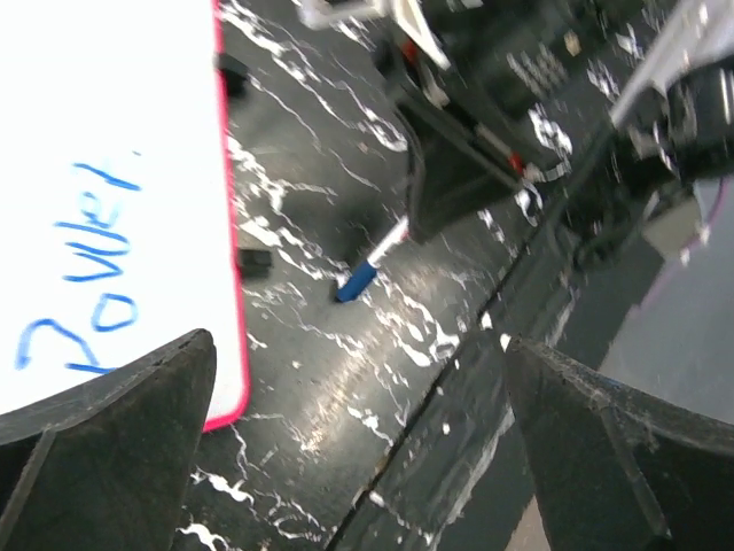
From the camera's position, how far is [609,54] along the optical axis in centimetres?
51.8

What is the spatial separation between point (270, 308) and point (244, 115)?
156 millimetres

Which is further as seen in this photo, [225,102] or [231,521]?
[225,102]

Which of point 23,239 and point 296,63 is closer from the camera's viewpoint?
point 23,239

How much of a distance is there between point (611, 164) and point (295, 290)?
32.4 cm

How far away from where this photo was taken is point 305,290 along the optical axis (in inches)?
15.16

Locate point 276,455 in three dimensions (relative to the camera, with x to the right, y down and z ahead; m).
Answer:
(-0.065, 0.130, 0.358)

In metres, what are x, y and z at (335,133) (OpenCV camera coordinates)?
(-0.026, -0.118, 0.416)

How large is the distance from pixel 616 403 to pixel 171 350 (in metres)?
0.097

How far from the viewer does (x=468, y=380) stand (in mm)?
410

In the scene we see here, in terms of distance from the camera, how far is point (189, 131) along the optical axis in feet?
1.056

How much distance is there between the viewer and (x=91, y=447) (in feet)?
0.264

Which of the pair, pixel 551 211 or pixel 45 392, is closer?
pixel 45 392

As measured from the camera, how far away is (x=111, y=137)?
25.8cm

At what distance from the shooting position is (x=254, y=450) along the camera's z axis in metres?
0.354

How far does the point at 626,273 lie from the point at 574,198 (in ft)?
0.294

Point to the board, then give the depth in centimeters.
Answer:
(26, 138), 21.2 centimeters

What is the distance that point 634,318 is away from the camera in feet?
1.534
